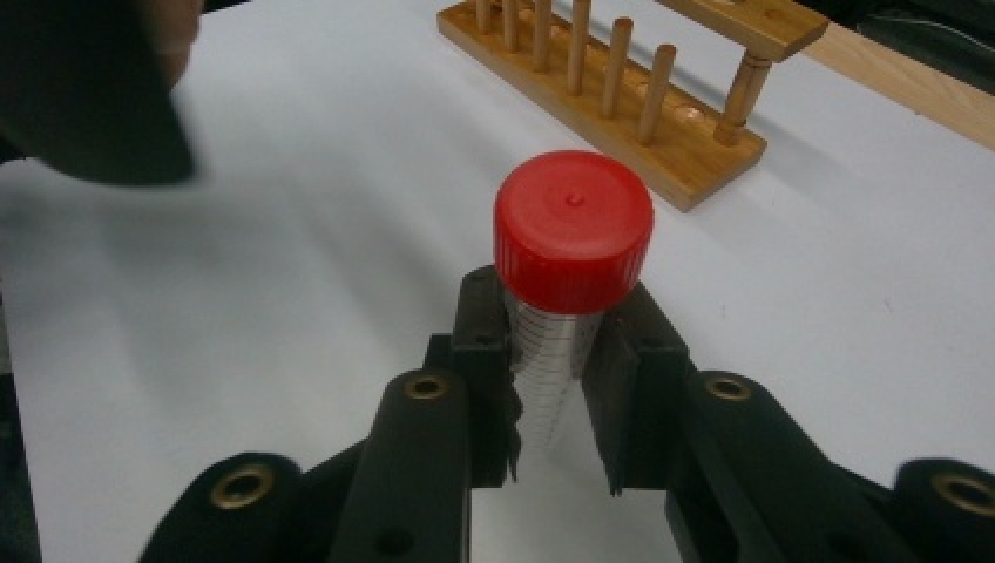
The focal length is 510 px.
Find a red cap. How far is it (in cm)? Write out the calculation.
Location: (571, 207)
Edges: (573, 151), (573, 313)
Apparent size = 313 - 151 = 162 px
Actual size ≈ 1.9 cm
Distance from the camera = focal length * actual size / apparent size = 510 * 1.9 / 162 = 6.0 cm
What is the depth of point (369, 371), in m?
0.23
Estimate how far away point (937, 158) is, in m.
0.30
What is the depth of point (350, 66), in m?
0.36
